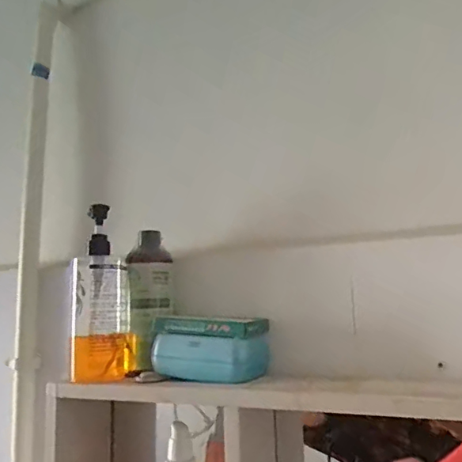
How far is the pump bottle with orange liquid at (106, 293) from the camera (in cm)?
52.2
